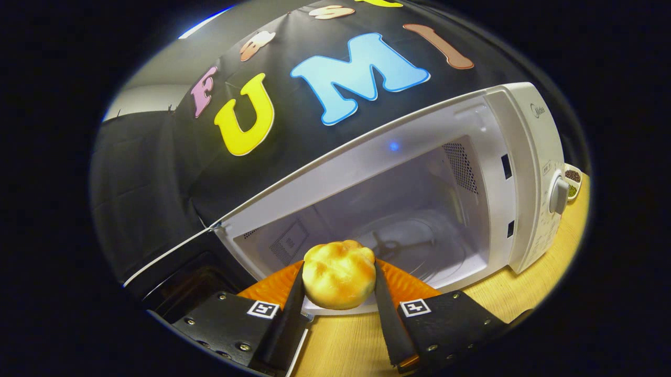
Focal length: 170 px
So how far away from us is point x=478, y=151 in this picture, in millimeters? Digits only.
97
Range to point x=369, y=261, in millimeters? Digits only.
122
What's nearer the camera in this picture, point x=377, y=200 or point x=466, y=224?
point x=466, y=224
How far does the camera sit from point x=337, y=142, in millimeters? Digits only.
447
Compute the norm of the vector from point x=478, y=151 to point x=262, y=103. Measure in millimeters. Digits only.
603
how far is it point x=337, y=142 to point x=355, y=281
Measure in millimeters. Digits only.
415
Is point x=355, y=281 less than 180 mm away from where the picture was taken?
yep
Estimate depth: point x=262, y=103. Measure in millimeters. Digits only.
456
